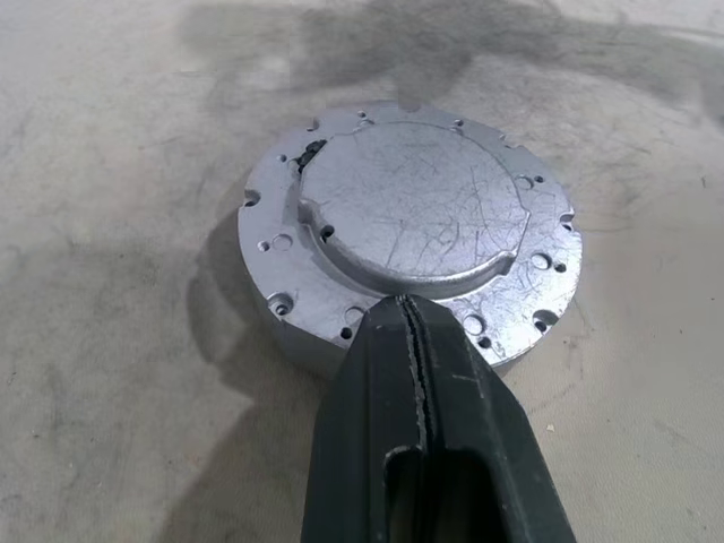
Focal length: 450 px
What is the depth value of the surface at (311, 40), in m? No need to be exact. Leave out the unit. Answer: 0.21
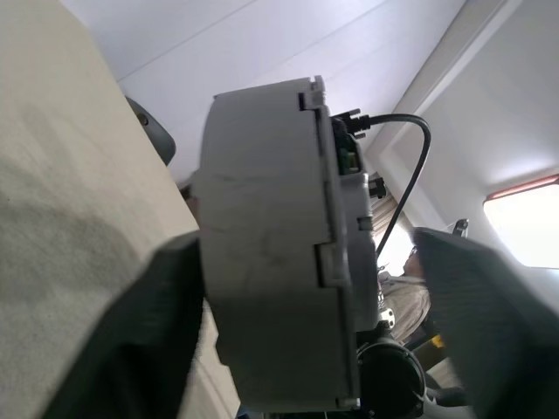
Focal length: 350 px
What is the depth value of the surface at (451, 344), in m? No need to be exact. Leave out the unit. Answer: 0.08
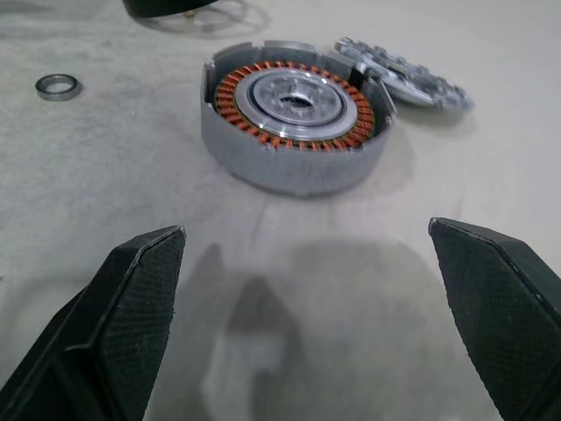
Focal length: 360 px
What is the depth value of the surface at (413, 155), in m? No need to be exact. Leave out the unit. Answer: 0.18
